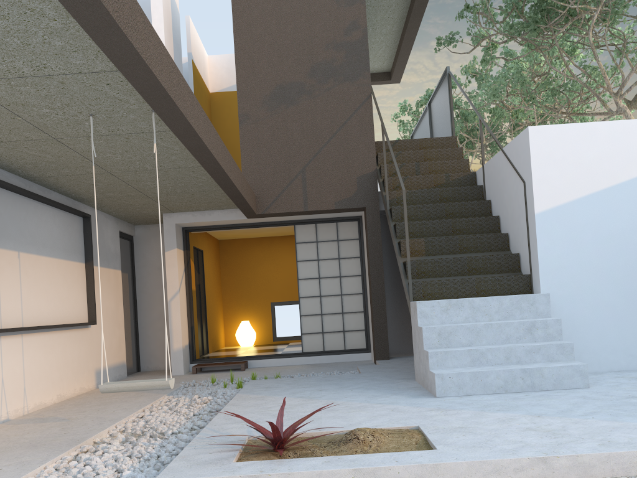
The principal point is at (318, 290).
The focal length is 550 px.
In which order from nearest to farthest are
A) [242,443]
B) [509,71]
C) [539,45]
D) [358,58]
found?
[242,443]
[358,58]
[539,45]
[509,71]

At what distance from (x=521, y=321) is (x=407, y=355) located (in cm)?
301

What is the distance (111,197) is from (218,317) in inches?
162

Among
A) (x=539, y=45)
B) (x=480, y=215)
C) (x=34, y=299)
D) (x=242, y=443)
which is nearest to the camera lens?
(x=242, y=443)

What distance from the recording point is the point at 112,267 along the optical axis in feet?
23.8

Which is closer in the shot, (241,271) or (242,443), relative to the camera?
(242,443)

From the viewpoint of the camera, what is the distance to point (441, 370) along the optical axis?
14.2 feet

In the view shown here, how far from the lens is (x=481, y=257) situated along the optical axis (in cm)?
535

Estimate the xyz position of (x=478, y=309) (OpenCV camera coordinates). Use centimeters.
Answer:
(139, 16, 476)

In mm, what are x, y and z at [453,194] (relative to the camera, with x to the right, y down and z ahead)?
(1570, -1118, 6371)

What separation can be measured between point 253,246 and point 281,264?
64cm

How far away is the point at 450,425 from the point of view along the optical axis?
322 cm

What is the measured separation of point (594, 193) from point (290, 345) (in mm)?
5950

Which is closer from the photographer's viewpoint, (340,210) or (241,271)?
(340,210)

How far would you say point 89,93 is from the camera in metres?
3.33

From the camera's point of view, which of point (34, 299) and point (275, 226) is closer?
point (34, 299)

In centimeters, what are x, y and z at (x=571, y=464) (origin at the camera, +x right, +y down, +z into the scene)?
(115, 79, 250)

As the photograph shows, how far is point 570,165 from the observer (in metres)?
4.95

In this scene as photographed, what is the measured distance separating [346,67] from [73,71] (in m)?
4.76

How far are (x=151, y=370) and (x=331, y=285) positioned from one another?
298 centimetres

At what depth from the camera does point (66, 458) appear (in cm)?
331

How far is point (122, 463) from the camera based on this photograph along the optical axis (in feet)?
10.3

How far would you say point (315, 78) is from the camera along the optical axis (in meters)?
7.14
